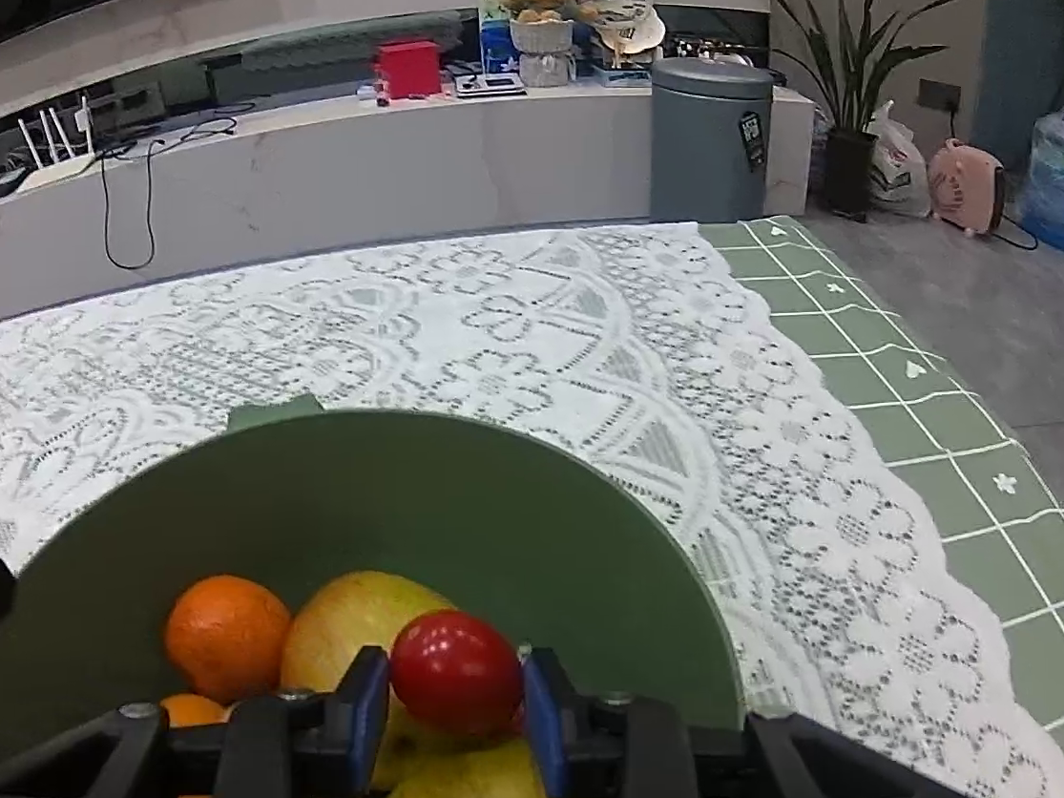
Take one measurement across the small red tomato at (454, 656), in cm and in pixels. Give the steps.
Real size ≈ 2.7 cm
Edges: (451, 609), (461, 741)
Size in the image = sqrt((461 - 451)^2 + (741 - 609)^2) = 132 px
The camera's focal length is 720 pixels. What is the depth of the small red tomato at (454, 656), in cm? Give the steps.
Distance from the camera = focal length * real size / size in the image = 720 * 2.7 / 132 = 14.7 cm
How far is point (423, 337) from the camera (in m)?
0.410
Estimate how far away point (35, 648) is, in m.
0.181
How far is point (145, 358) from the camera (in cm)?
43.2
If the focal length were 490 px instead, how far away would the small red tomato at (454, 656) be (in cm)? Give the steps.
Distance from the camera = focal length * real size / size in the image = 490 * 2.7 / 132 = 10.0 cm
